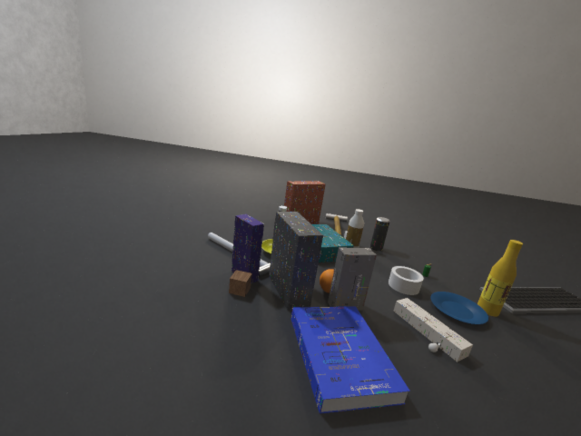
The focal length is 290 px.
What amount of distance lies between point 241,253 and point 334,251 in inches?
14.28

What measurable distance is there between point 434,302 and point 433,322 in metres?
0.15

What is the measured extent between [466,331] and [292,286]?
0.49m

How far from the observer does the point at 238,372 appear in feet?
1.86

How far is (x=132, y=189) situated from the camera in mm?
1569

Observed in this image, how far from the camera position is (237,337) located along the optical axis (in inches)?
25.74

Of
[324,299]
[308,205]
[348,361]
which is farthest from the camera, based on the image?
[308,205]

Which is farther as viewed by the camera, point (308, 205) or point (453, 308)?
point (308, 205)

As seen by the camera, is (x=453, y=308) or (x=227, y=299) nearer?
(x=227, y=299)

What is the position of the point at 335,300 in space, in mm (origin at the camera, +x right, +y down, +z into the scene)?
(120, 219, 776)

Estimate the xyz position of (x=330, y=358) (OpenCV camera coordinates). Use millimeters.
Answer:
(81, 282, 587)

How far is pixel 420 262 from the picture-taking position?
116.0 centimetres

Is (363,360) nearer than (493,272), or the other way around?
(363,360)

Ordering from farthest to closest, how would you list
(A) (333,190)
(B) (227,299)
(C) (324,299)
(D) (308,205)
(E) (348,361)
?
1. (A) (333,190)
2. (D) (308,205)
3. (C) (324,299)
4. (B) (227,299)
5. (E) (348,361)

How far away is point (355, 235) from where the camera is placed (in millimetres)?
1173

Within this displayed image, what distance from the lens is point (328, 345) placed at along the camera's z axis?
24.37 inches

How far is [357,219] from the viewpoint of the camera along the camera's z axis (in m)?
1.16

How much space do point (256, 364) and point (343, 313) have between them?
0.25 meters

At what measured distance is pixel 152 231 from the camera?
1114mm

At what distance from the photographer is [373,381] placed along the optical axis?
0.55 metres

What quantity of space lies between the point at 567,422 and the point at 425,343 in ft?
0.88

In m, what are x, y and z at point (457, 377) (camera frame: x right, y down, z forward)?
(0.361, 0.343, 0.628)

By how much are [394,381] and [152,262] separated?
0.73 meters
